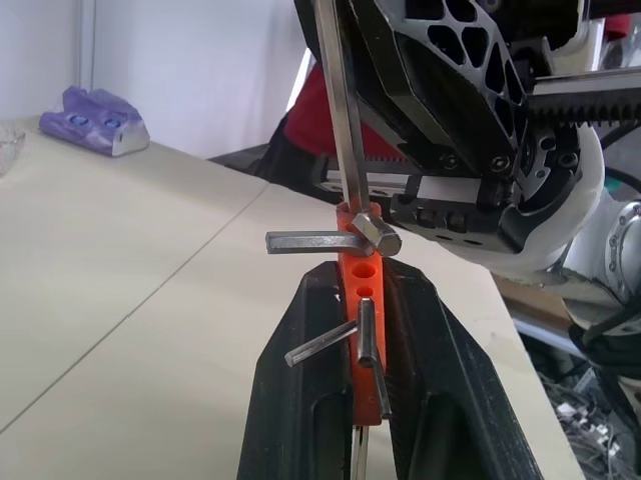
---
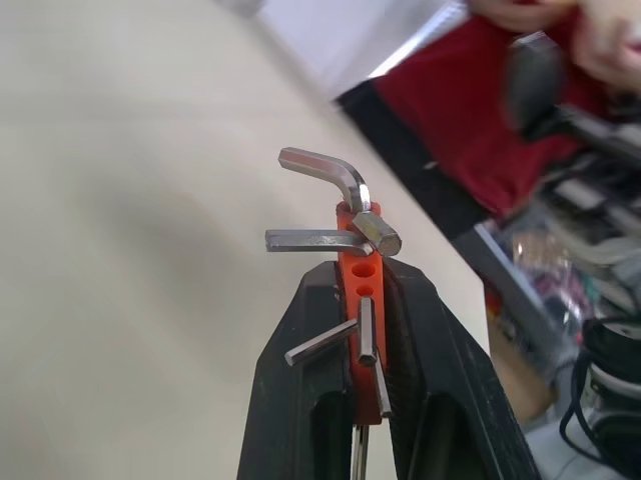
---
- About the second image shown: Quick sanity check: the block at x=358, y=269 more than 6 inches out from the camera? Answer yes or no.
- no
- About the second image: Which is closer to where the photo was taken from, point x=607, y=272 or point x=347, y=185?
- point x=347, y=185
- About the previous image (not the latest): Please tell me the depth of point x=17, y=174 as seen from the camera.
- It's 17.9 inches away.
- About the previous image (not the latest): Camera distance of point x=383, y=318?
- About 2.9 inches.
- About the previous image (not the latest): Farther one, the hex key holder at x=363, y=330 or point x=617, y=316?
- Farther: point x=617, y=316
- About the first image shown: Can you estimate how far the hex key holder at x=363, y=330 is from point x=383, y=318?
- It's about 0.3 inches.
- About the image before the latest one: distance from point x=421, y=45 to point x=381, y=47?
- Straight line: 0.3 inches.
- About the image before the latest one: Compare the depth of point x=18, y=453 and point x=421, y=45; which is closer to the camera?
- Should be point x=421, y=45.
